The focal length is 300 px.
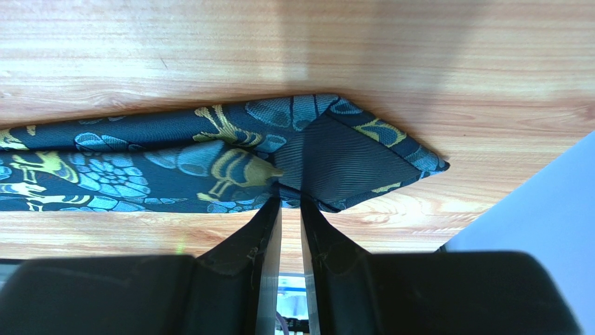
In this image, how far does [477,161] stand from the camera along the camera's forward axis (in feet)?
0.359

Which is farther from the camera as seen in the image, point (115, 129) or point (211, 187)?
point (211, 187)

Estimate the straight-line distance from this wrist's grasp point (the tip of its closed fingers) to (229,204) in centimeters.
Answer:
3.1

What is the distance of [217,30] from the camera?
6.9 cm

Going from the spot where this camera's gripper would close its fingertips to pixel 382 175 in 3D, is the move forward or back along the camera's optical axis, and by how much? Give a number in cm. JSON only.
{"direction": "back", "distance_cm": 4.0}

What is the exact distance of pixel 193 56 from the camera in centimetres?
7.6

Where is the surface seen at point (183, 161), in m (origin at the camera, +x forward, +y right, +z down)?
(0.109, -0.040, -0.002)

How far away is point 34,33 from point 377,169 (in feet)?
0.344

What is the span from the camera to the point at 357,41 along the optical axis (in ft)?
0.227

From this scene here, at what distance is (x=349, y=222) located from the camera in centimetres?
17.2

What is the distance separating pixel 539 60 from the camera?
71 millimetres

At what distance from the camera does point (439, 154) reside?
10.7 cm

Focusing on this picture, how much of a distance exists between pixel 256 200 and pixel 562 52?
111 millimetres

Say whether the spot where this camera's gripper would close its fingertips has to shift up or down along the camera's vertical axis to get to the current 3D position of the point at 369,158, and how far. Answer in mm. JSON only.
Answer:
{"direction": "up", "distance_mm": 20}

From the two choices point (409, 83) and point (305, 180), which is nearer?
point (409, 83)

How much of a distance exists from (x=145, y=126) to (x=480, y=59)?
3.86 inches

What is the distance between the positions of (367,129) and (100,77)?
7.9 centimetres

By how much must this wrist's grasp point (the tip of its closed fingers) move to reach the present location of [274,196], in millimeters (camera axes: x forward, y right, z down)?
(-18, -8, -4)

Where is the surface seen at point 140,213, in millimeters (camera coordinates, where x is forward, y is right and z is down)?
(180, -93, 29)

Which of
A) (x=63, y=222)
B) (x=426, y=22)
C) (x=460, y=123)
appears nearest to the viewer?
(x=426, y=22)

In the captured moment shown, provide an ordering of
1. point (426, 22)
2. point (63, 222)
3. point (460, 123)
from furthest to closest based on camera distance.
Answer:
point (63, 222) → point (460, 123) → point (426, 22)

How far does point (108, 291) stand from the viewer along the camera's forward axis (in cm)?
3.2

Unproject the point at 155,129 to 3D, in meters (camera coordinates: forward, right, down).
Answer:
(0.099, -0.046, -0.012)

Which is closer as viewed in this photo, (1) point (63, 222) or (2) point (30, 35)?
(2) point (30, 35)

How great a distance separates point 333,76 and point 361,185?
5.1 cm

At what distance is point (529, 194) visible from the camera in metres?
0.129

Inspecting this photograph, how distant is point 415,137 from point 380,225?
0.087 m
